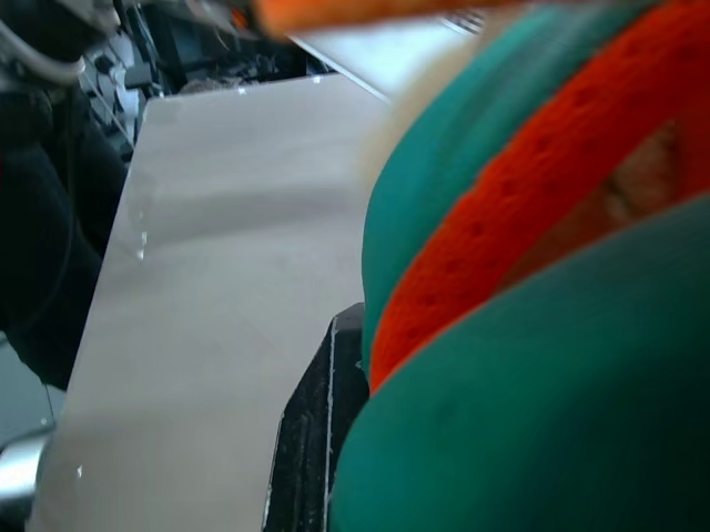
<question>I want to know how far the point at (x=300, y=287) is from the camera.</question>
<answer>0.32 m from the camera.</answer>
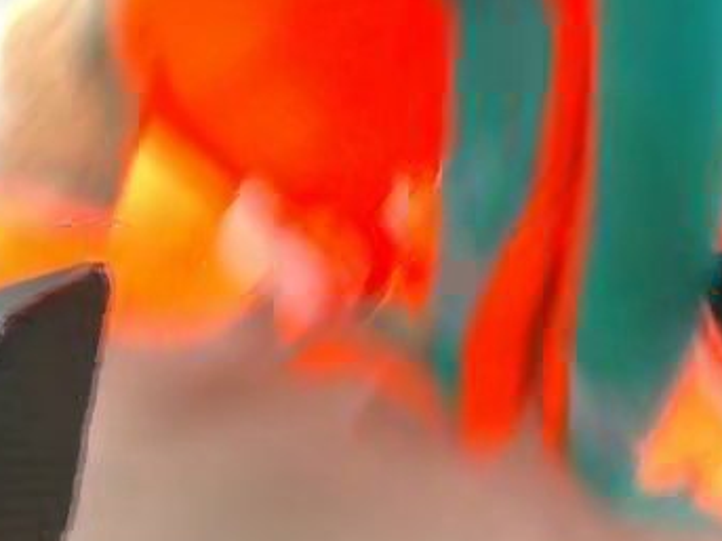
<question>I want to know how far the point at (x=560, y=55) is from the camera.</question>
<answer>0.09 m from the camera.</answer>
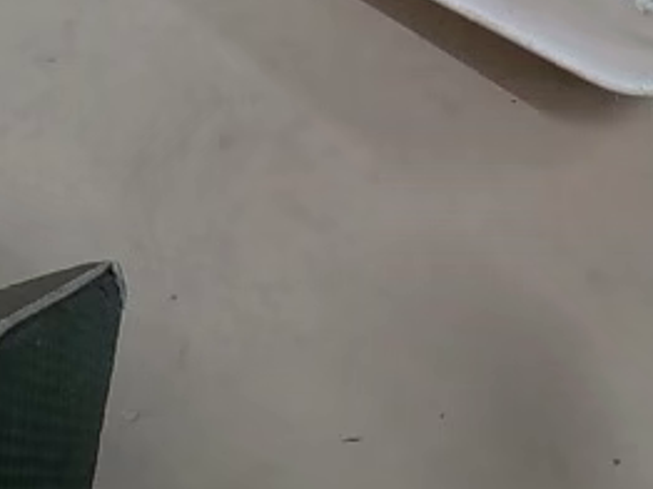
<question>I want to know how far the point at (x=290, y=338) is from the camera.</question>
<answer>0.13 m from the camera.</answer>
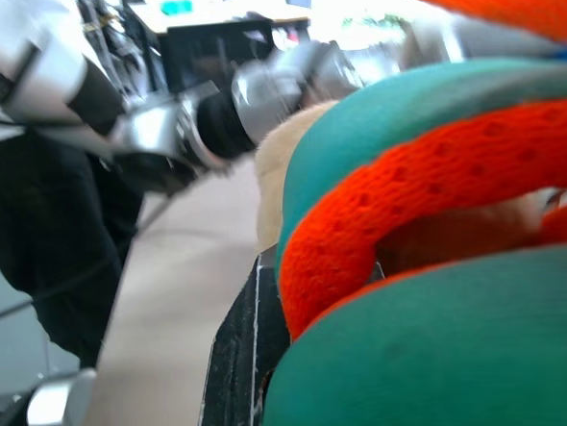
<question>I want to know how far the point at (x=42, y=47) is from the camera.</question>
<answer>0.25 m from the camera.</answer>
